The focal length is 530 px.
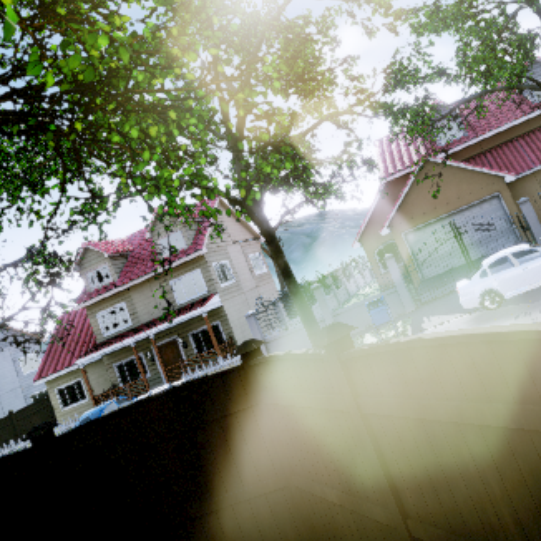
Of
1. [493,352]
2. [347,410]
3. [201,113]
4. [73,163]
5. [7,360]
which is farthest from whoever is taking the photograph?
[7,360]

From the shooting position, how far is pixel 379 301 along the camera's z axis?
1860 cm

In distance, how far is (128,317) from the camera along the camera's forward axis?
3210 cm

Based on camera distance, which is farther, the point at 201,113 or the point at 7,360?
the point at 7,360

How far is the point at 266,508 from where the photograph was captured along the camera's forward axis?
7166mm

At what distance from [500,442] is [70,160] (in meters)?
14.6

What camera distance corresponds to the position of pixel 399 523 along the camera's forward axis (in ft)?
15.4

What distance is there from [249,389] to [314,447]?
4.43 ft

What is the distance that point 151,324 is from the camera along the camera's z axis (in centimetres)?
3016

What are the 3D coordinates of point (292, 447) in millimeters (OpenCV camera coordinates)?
(306, 1986, 6604)

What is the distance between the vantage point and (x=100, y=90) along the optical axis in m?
7.08

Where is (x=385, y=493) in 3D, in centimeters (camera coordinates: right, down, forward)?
(99, 182, 472)

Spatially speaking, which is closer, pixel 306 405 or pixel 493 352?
pixel 493 352

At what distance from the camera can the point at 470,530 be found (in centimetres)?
388

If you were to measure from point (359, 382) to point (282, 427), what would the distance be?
2.35 metres

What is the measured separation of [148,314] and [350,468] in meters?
27.3

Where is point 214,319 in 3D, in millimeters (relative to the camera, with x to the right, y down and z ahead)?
(-2822, 2424, 30212)

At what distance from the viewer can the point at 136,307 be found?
31823 millimetres

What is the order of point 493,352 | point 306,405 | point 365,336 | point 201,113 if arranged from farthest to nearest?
point 365,336
point 201,113
point 306,405
point 493,352

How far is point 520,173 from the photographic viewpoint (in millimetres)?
26836

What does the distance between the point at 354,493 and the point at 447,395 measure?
234 centimetres

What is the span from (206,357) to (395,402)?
984 inches
